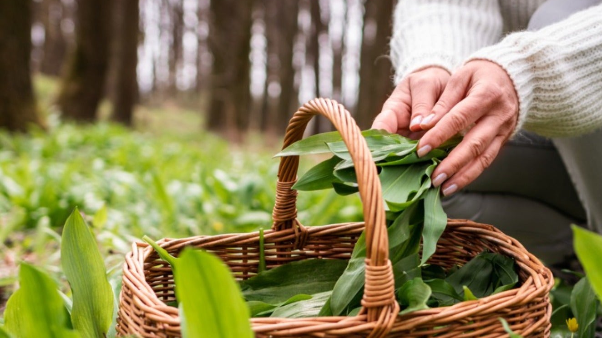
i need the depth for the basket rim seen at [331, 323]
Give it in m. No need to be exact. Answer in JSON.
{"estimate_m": 0.84}
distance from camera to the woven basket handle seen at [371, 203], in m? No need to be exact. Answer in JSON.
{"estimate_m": 0.86}
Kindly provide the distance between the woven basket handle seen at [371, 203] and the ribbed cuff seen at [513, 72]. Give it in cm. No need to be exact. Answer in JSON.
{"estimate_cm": 26}
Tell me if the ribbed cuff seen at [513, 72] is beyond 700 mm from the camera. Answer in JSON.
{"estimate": true}
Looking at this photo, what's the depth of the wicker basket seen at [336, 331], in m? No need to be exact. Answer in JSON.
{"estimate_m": 0.84}
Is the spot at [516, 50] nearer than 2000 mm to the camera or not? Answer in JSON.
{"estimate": true}
